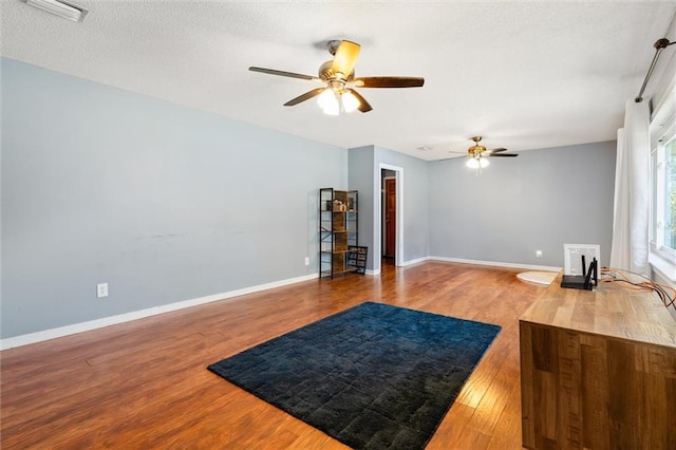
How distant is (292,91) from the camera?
318cm

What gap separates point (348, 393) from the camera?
6.34 ft

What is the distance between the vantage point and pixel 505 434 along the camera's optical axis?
157cm

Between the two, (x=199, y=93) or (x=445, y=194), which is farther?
(x=445, y=194)

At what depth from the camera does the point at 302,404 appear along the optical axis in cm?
183

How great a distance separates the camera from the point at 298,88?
308 cm

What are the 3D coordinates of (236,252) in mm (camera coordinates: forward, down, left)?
(4195, 386, 1404)

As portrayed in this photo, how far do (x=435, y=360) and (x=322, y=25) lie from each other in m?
2.57

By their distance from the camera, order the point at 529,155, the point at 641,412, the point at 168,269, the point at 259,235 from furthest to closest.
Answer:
the point at 529,155
the point at 259,235
the point at 168,269
the point at 641,412

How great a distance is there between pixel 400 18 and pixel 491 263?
5871 mm

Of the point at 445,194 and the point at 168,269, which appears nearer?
the point at 168,269

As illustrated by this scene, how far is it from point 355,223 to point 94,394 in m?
4.55

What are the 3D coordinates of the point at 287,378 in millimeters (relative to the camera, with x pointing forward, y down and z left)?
(2104, 1062, 347)

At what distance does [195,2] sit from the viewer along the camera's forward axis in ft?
6.17

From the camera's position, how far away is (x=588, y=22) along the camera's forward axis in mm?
2025

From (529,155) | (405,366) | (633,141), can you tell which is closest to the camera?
(405,366)

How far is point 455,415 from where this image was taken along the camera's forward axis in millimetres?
1725

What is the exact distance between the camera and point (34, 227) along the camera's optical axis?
2676 mm

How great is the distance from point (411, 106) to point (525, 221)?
163 inches

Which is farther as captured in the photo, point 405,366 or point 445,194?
point 445,194

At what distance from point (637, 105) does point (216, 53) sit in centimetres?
385

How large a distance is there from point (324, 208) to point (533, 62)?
11.8 feet

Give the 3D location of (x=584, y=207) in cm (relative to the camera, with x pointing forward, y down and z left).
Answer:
(562, -32, -455)
